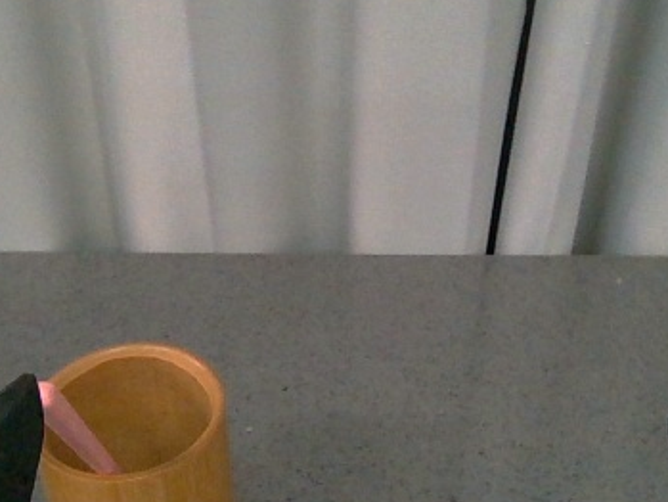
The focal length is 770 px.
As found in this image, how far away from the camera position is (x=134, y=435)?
0.35 m

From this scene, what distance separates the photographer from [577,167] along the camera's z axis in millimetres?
626

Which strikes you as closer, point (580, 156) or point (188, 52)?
point (188, 52)

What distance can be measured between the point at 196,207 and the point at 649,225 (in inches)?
15.04

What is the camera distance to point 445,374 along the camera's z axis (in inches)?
20.67

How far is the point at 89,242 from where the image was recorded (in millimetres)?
673

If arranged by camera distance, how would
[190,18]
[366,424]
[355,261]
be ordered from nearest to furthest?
1. [366,424]
2. [190,18]
3. [355,261]

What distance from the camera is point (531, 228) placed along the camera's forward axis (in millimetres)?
652

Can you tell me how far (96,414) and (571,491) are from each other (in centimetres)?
26.9

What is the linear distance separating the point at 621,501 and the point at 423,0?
0.34 m

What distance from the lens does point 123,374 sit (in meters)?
0.34

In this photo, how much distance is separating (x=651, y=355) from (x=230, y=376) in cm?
29.6

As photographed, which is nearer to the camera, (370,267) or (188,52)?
(188,52)

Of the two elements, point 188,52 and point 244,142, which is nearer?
point 188,52

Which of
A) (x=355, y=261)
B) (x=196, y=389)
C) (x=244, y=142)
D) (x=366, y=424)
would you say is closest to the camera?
(x=196, y=389)

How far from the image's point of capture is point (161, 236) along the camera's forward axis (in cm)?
64.2

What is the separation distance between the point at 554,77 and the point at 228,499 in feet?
1.32

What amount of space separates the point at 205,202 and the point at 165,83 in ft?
0.35

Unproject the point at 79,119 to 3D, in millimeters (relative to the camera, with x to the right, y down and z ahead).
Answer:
(-211, -109, 616)

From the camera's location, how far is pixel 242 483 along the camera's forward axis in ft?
1.43

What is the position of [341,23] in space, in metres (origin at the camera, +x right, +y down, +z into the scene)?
(0.005, -0.171, 0.569)

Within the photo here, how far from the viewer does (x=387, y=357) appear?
0.54 m

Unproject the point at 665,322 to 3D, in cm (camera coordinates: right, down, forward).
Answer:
(24.6, 5.3, 58.7)
